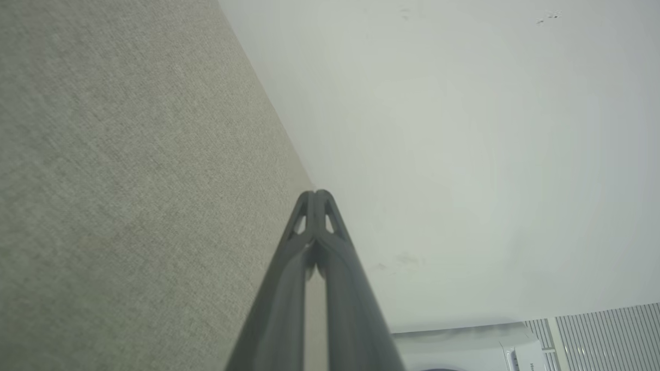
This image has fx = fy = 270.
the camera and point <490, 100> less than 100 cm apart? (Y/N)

Y.

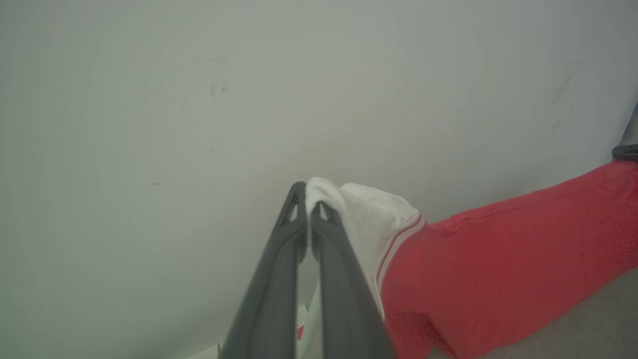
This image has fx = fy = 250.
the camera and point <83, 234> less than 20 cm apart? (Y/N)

N.

